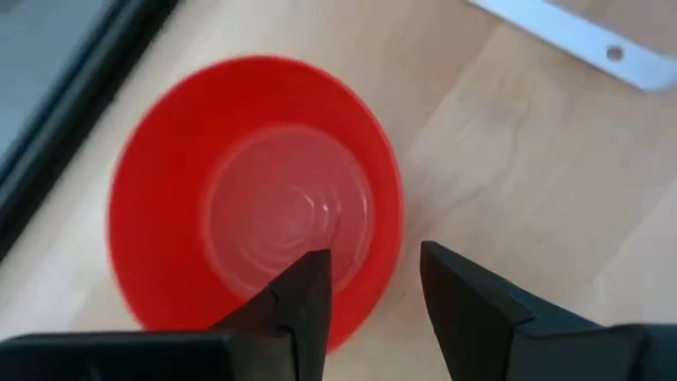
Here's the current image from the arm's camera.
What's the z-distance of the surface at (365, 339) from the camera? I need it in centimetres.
Roughly 14.9 cm.
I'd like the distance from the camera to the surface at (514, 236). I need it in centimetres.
Roughly 14.0 cm from the viewpoint.
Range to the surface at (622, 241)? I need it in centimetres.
13.2 cm, roughly.
